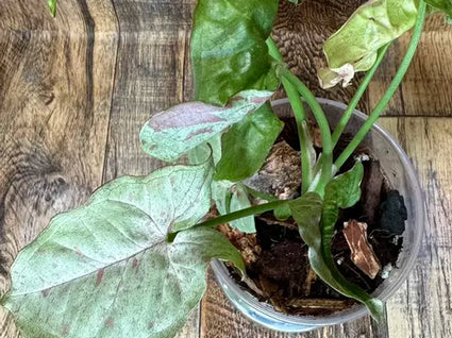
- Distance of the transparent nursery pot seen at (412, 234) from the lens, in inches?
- 19.2 inches
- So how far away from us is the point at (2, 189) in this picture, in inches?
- 22.8 inches
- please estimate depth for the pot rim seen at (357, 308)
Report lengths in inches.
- 18.4 inches
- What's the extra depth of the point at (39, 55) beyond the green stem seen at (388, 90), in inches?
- 7.2 inches
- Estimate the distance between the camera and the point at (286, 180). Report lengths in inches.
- 19.3 inches
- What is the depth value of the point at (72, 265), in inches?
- 15.4 inches
